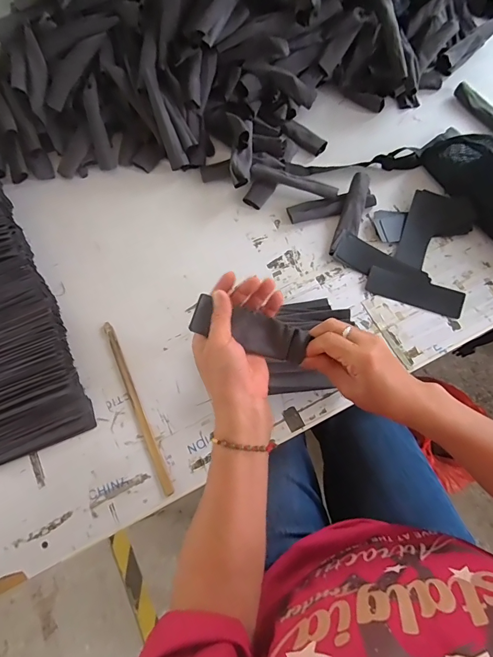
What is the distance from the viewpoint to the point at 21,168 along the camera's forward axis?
0.689 metres

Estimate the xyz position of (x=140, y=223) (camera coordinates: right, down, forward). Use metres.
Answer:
(-0.184, -0.182, 0.663)

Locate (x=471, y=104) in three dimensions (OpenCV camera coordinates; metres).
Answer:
(0.432, -0.430, 0.733)

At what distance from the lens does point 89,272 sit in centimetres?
63.7

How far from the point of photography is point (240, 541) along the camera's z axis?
356 millimetres

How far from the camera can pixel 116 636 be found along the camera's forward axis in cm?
110.4

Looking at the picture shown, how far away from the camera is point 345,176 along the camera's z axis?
2.271 feet

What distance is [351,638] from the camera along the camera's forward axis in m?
0.253

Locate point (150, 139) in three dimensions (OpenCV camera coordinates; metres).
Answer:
(-0.176, -0.347, 0.702)

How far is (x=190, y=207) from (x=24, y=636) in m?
1.310

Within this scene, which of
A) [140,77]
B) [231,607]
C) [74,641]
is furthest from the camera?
[74,641]

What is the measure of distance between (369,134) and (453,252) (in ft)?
0.907

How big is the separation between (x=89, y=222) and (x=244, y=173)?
287 mm

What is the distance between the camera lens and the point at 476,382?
1322 millimetres

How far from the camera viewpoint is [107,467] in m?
0.530

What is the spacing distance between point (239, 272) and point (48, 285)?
0.315 m

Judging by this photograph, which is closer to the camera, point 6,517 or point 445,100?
point 6,517

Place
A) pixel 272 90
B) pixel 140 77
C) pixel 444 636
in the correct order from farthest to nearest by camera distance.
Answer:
1. pixel 272 90
2. pixel 140 77
3. pixel 444 636

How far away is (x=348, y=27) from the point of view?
68.3 cm

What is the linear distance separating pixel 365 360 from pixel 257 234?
367 mm

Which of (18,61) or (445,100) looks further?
(445,100)

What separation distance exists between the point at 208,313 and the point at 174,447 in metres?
0.234

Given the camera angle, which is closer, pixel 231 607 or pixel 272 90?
pixel 231 607
